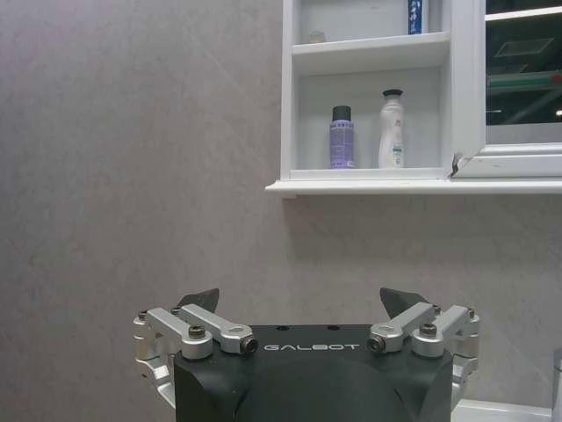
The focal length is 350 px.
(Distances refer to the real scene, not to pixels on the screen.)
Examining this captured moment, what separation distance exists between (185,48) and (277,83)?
229mm

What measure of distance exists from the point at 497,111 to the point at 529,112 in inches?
1.84

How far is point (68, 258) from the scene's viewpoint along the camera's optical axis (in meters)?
0.810

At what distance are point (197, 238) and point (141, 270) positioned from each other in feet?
0.505

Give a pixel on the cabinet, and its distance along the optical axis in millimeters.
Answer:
(414, 186), 529 millimeters

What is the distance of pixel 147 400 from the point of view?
757 mm

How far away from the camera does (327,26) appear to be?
676 millimetres

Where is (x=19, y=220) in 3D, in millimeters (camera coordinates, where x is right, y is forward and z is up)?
(-659, 843, -11)

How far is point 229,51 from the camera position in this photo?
2.400 feet

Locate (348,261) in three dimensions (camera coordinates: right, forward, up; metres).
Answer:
(0.126, 0.666, -0.089)

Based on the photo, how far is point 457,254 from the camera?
623 millimetres

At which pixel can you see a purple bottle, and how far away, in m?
(340,137), 0.611 m

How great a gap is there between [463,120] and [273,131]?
1.152 ft

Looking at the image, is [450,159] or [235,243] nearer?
[450,159]

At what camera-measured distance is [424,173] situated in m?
0.547

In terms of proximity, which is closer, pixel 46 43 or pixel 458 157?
pixel 458 157

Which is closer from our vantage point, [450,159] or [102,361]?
[450,159]

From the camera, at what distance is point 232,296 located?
719 mm

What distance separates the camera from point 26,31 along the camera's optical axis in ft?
2.784
